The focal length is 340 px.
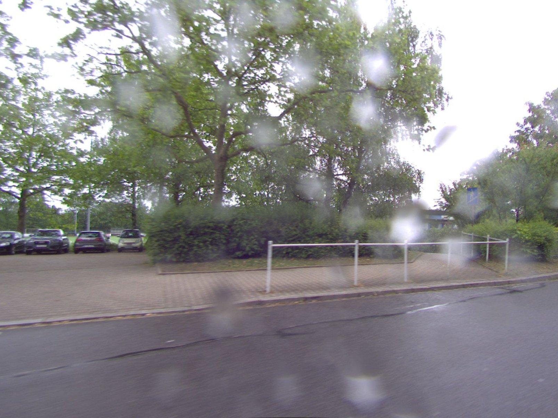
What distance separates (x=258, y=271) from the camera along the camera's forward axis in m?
9.45

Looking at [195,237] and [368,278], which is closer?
[368,278]

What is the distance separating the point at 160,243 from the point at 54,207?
2501cm

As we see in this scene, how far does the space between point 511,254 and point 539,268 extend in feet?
3.82

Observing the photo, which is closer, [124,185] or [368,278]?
[368,278]

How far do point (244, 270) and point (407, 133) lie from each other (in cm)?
633

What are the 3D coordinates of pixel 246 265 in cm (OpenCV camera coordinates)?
(-97, 162, 1028)

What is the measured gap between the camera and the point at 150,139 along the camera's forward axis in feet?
52.1

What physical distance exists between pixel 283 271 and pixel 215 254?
274cm

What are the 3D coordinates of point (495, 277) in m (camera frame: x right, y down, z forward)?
(5.69, 1.73, 8.79)

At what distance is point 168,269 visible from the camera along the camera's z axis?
32.8 ft

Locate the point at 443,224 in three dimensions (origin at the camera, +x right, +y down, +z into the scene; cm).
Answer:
(1776, 164, 3648)

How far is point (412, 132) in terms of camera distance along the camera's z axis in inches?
411

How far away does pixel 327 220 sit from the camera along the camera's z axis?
42.7ft

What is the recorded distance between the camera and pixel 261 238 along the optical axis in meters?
11.6

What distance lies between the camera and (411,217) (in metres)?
37.8

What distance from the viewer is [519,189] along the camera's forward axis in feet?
40.9

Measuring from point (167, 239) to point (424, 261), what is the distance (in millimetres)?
8298

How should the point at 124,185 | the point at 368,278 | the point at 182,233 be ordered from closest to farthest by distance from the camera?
the point at 368,278
the point at 182,233
the point at 124,185

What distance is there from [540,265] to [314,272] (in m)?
7.26

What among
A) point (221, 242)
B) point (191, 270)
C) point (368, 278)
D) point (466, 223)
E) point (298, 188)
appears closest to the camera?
point (368, 278)

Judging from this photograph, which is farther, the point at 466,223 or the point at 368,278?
the point at 466,223

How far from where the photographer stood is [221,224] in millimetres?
11175
